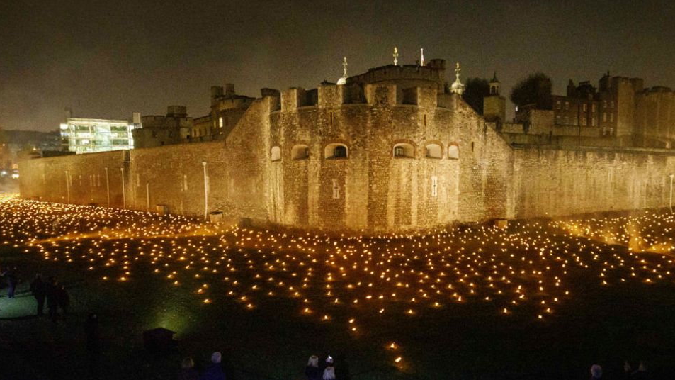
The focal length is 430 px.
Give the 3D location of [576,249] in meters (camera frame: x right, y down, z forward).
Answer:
(10.12, 2.51, 17.31)

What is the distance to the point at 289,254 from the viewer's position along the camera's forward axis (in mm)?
17921

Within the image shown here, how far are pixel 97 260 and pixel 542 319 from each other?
16.1m

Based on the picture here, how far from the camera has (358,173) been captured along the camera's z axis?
822 inches

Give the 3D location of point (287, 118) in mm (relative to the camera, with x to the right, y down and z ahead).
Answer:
(-2556, -3797, 22980)

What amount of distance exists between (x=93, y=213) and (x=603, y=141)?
171 ft

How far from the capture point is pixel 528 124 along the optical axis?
38299 mm

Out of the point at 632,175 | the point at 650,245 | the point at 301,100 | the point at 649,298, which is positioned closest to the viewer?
the point at 649,298

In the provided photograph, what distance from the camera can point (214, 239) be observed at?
21.8 m

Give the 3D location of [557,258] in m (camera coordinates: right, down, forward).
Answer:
(8.51, 2.64, 15.84)

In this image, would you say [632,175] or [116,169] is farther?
[116,169]

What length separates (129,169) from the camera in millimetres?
37233

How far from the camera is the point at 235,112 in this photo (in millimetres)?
51897

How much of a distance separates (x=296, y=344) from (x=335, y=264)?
7.03 meters

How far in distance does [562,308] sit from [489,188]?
13.3 metres

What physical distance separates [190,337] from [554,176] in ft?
74.9

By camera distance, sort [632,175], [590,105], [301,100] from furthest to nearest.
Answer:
[590,105]
[632,175]
[301,100]

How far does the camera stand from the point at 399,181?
20623 millimetres

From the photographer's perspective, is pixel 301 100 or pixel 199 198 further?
pixel 199 198

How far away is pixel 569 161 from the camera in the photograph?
25.5 metres

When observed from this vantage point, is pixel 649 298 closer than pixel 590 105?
Yes

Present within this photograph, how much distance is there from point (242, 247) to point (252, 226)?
20.0ft

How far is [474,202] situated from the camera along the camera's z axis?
22.7 m
